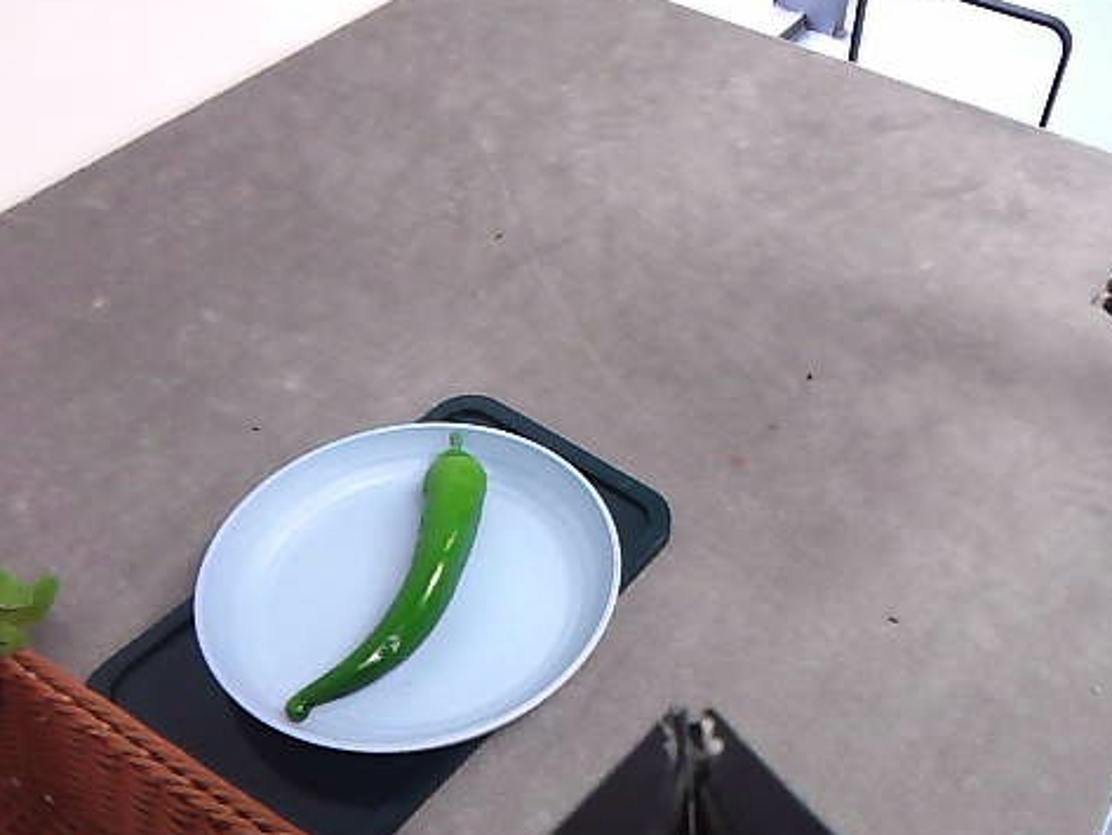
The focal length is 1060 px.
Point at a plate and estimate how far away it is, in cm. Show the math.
Pixel: (306, 563)
Endpoints: (196, 588), (617, 588)
Apparent size = 617 - 196 = 421 px
Physical size ≈ 20.2 cm
Depth = focal length · physical size / apparent size = 1060 · 20.2 / 421 = 50.9 cm
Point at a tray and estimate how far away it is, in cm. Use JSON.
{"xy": [349, 798], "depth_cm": 47.1}
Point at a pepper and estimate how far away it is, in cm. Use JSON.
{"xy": [457, 481], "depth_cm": 56.8}
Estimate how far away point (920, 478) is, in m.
0.620
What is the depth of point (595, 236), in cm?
74.8
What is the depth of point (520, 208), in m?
0.764
